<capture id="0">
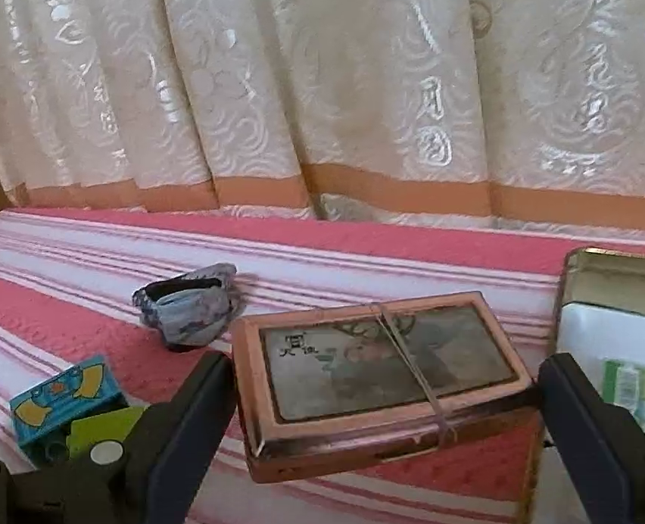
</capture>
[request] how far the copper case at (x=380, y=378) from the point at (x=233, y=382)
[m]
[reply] 0.036 m
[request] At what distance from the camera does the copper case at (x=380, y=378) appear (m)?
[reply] 0.107 m
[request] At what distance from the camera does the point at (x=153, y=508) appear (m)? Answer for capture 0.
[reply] 0.069 m
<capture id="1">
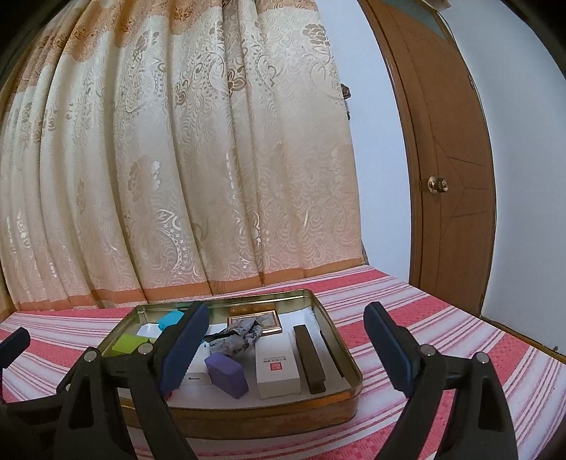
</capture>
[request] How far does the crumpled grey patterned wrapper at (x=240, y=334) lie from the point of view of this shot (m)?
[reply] 0.223 m
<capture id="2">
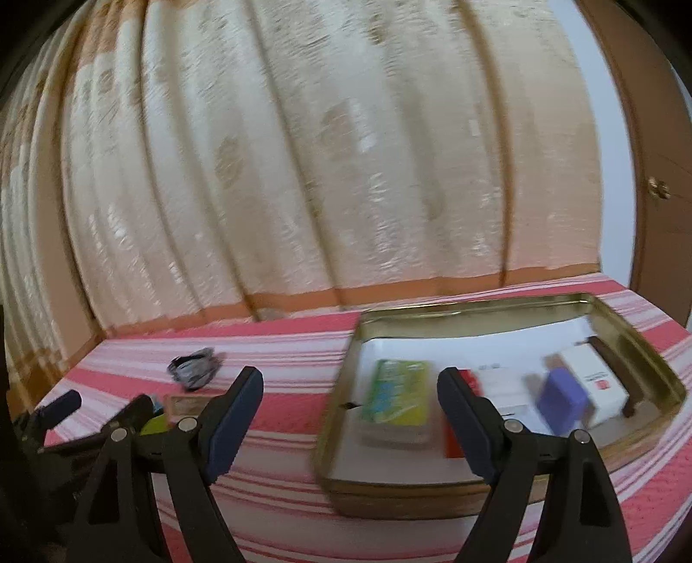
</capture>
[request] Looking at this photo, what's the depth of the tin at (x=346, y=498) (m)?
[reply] 0.116 m
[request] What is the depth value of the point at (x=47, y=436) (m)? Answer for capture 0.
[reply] 0.183 m
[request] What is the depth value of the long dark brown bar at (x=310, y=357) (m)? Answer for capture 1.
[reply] 0.200 m
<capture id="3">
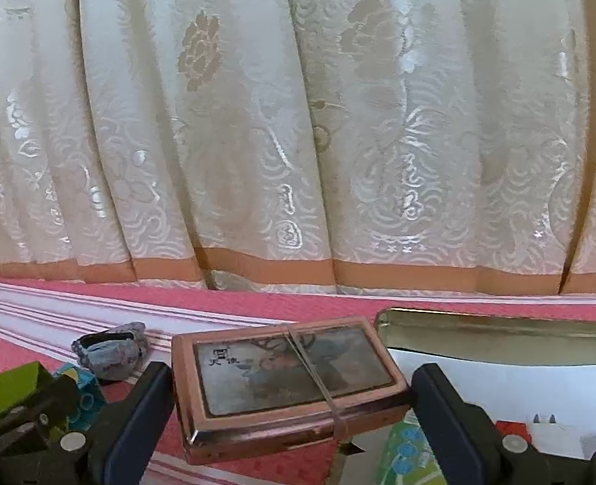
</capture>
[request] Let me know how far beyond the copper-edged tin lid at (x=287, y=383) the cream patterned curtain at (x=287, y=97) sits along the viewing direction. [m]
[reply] 0.214 m
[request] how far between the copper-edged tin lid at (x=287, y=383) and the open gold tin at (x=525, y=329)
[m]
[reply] 0.219 m
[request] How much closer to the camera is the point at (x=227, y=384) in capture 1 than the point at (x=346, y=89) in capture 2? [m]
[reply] 0.102 m
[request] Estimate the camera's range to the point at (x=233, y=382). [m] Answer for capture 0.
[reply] 0.112 m
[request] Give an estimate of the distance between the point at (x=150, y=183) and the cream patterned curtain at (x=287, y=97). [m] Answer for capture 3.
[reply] 0.171 m
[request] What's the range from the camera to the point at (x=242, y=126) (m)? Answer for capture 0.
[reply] 0.366 m
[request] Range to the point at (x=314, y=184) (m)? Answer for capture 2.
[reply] 0.355 m
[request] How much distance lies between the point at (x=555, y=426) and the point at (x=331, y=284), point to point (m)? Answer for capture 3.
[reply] 0.268 m
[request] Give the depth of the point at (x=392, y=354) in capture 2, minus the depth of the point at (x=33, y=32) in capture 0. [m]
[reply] -0.112 m
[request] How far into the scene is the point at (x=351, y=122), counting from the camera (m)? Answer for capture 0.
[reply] 0.361 m
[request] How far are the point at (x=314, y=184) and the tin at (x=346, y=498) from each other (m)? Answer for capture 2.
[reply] 0.365 m
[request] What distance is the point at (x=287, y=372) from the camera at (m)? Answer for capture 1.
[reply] 0.181 m
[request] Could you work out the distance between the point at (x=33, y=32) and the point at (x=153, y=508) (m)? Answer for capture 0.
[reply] 0.511 m
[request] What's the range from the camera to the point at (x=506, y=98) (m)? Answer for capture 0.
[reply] 0.304 m
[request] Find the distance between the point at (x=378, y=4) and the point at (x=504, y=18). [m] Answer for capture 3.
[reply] 0.127 m
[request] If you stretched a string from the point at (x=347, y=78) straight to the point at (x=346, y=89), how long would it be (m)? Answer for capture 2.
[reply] 0.019 m
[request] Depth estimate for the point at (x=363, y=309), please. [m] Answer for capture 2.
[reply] 0.419 m
